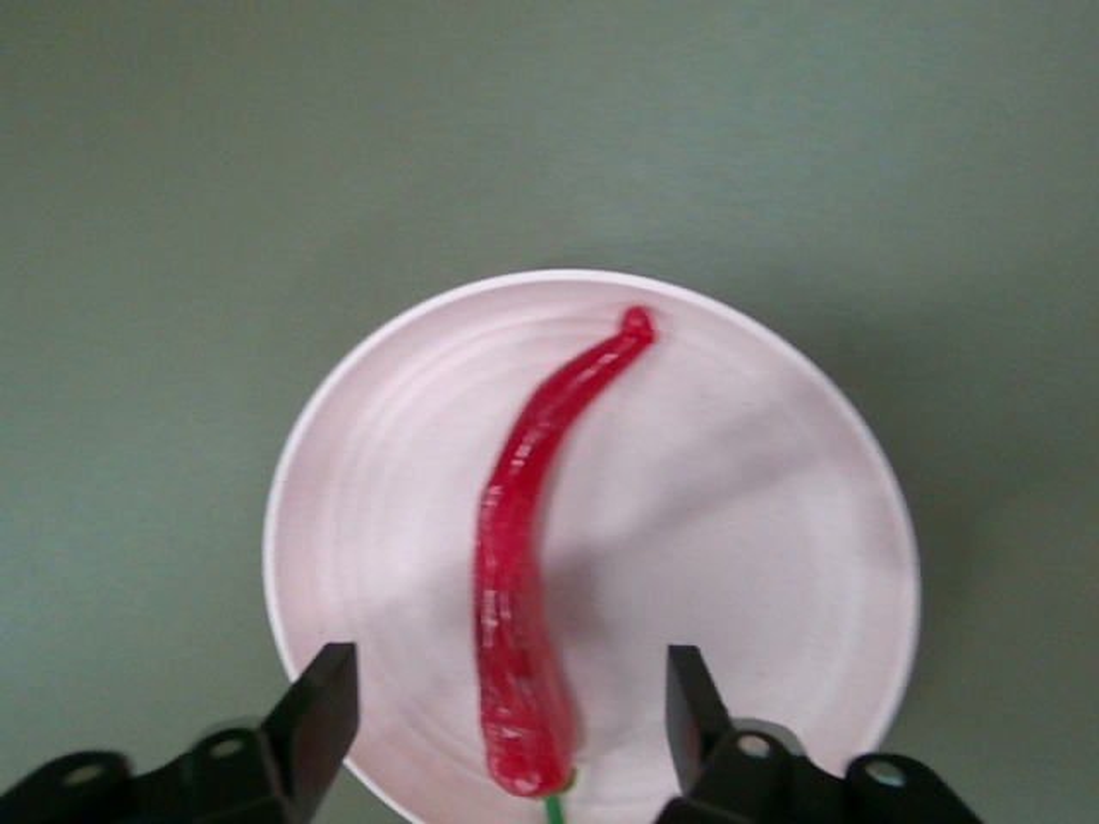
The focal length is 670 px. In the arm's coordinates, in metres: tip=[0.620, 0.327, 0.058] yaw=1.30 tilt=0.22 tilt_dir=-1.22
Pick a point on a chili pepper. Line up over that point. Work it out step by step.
Chili pepper: pixel (531, 558)
Where the gripper would land: (555, 568)
Offset right in the picture ≈ -0.007 m
Offset up in the picture ≈ 0.004 m
Picture right, in the arm's axes = (cos(yaw), sin(yaw)) = (cos(1.30), sin(1.30)) = (0.267, 0.964)
Picture up, in the arm's axes = (-sin(yaw), cos(yaw)) = (-0.964, 0.267)
Move = offset right × picture right + offset up × picture up = -0.007 × (0.267, 0.964) + 0.004 × (-0.964, 0.267) = (-0.006, -0.006) m
Goal = tip + move = (0.620, 0.327) + (-0.006, -0.006) = (0.614, 0.321) m
Distance to move = √((-0.006)² + (-0.006)²) = 0.008 m
Already lined up (within 0.02 m)? 0.008 < 0.02, so yes
